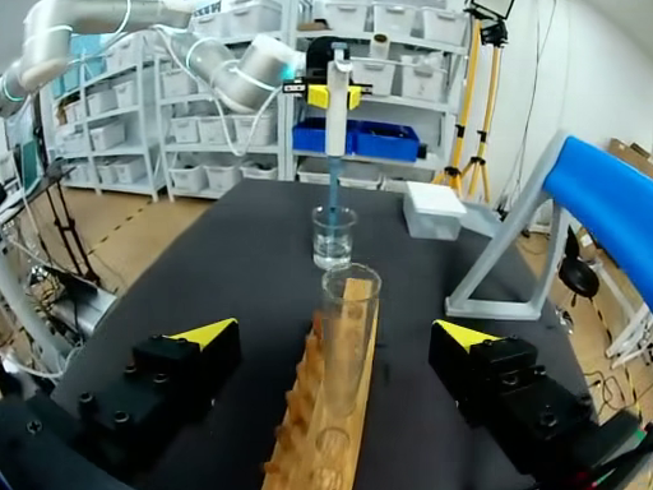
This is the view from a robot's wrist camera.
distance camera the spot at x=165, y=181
233.0 cm
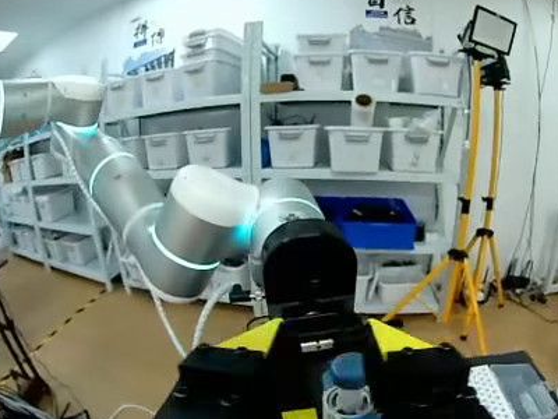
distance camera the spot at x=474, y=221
181.6 cm
